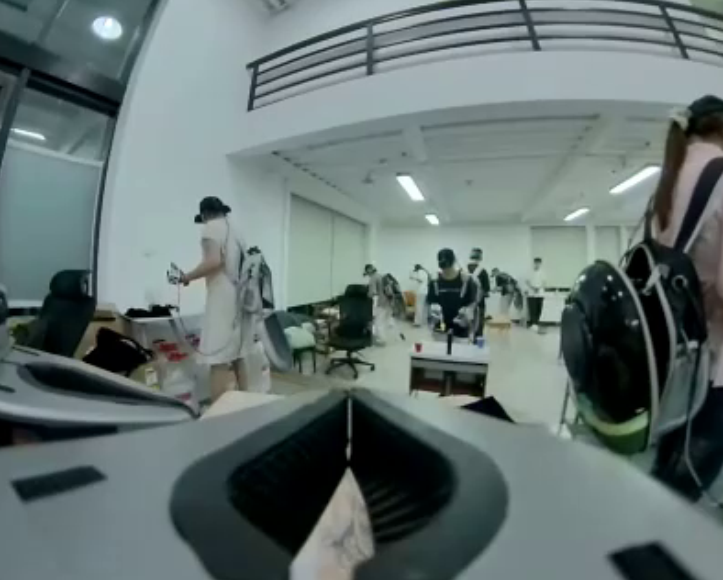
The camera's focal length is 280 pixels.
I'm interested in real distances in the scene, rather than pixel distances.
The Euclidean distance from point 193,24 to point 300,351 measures 4.15 meters.
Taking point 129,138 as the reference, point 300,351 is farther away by 2.06 meters.
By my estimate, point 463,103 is 1.78 meters from the camera.
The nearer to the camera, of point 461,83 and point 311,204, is point 461,83.
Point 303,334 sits 3.55 meters from the camera.
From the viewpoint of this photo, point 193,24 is 1.84 meters away.
